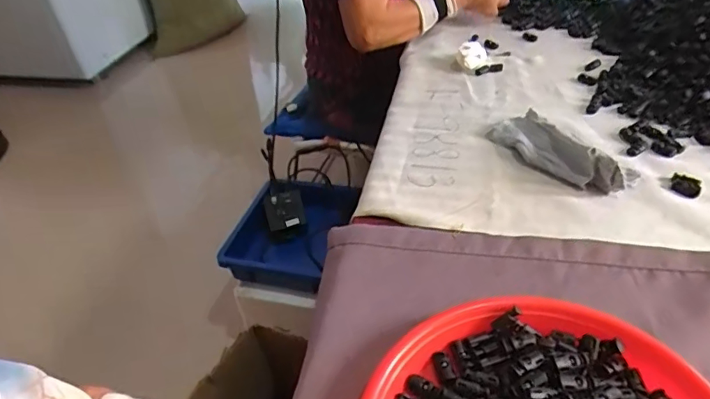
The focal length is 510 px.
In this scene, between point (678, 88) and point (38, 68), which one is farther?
point (38, 68)

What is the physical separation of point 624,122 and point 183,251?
4.525 ft

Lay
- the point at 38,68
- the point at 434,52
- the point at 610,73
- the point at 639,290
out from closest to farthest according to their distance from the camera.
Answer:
1. the point at 639,290
2. the point at 610,73
3. the point at 434,52
4. the point at 38,68

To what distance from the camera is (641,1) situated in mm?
893

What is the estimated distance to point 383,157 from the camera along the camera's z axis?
0.65m

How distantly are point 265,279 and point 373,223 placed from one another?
42.8cm

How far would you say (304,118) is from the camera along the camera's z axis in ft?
3.86

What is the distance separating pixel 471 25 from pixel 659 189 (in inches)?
20.26

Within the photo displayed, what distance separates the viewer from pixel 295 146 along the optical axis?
1147 millimetres

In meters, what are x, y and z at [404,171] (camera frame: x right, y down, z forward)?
(0.061, -0.034, 0.628)

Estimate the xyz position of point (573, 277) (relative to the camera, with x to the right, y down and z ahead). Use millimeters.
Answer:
(206, 73, 480)

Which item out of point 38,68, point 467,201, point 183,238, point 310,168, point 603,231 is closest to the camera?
point 603,231

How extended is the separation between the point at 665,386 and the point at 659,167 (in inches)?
11.84

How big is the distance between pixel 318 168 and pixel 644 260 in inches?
28.80

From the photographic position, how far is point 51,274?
1.68m

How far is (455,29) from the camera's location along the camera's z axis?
3.096ft

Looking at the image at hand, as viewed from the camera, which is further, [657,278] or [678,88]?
[678,88]

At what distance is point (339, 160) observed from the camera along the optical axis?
1.11 m

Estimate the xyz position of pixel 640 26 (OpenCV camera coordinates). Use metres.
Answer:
(0.457, -0.277, 0.813)

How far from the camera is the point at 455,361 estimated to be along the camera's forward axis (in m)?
0.41

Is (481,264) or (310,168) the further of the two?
(310,168)

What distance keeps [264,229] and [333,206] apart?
5.70 inches

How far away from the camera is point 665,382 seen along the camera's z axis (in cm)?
38.0
